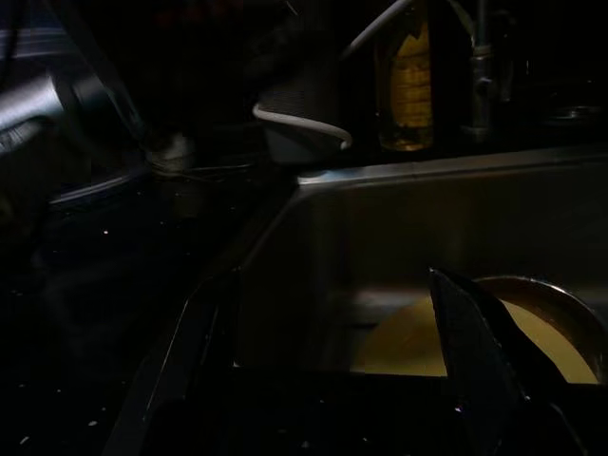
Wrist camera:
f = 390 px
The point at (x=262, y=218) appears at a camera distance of 0.430 m.
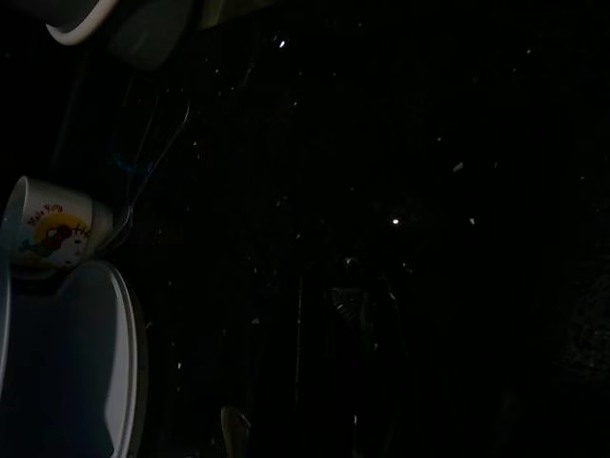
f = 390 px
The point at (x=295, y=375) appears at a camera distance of 0.066 m.
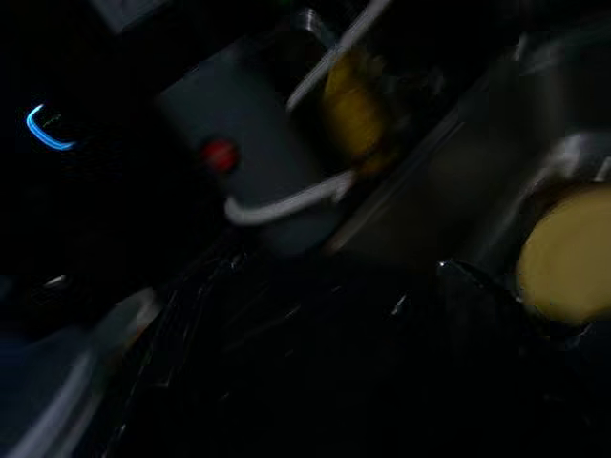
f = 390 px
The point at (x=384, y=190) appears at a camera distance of 0.519 m.
